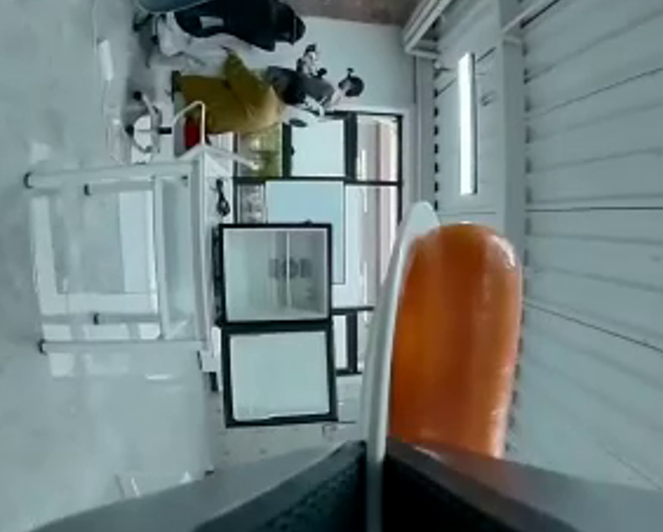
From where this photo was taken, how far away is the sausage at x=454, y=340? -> 0.4ft
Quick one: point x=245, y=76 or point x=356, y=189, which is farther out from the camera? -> point x=356, y=189
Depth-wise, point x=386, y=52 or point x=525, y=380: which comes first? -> point x=525, y=380
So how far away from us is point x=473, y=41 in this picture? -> 9.7ft
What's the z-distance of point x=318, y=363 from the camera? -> 4.6ft
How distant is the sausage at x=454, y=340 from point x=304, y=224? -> 4.3ft
